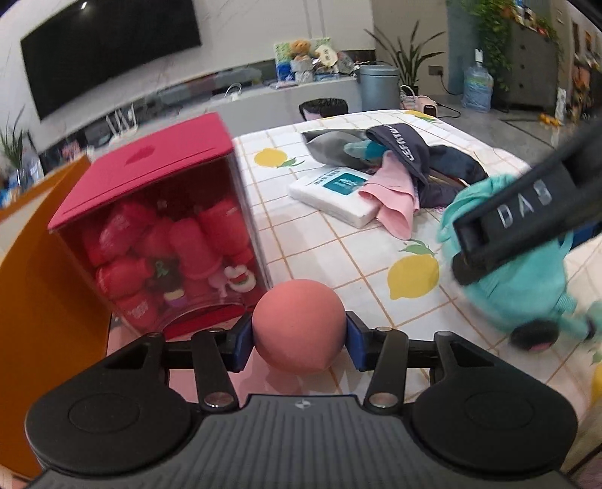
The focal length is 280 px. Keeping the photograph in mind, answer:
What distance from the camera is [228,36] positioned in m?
1.289

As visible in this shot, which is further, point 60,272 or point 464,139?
point 464,139

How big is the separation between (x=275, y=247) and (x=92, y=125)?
1892 millimetres

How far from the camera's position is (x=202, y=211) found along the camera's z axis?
0.144 meters

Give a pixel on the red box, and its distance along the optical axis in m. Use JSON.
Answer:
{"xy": [157, 233], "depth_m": 0.140}

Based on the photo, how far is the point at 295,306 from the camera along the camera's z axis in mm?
126

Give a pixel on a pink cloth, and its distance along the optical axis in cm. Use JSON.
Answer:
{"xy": [391, 195], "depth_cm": 23.4}

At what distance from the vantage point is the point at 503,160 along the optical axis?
31.2 cm

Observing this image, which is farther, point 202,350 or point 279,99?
point 279,99

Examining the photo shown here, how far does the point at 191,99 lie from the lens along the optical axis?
4.907 feet

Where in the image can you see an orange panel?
(34, 271)

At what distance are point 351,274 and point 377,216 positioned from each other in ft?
0.209

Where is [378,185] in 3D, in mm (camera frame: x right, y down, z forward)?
(70, -59, 246)

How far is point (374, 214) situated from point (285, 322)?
154 millimetres

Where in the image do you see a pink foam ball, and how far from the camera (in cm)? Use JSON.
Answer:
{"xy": [298, 326], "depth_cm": 12.1}

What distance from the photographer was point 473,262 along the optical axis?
85 mm

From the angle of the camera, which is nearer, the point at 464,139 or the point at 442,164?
the point at 442,164

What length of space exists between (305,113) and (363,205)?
48.24 inches

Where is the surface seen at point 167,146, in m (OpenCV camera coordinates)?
(-0.083, -0.065, 0.152)

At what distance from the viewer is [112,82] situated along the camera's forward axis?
1.204 meters

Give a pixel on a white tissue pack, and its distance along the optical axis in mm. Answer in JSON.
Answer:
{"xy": [338, 192], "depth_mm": 263}

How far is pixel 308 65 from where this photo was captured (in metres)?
1.448
